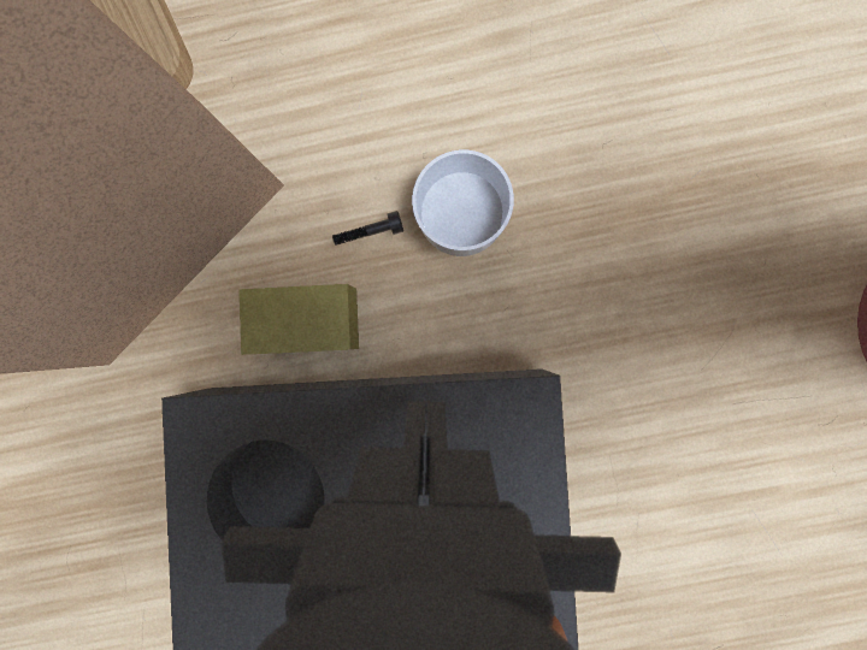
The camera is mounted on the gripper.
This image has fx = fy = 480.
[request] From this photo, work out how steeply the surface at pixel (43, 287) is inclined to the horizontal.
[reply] 90°
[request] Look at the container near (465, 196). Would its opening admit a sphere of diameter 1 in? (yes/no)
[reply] Yes
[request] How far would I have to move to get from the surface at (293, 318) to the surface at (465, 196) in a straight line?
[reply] 4 in
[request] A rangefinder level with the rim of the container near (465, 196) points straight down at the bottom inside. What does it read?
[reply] 1 in
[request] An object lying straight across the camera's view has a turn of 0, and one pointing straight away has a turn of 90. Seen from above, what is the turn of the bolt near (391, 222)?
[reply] 15°
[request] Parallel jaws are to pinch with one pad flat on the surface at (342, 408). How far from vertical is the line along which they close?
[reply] 0°
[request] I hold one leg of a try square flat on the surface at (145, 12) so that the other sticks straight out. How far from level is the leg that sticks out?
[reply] 90°
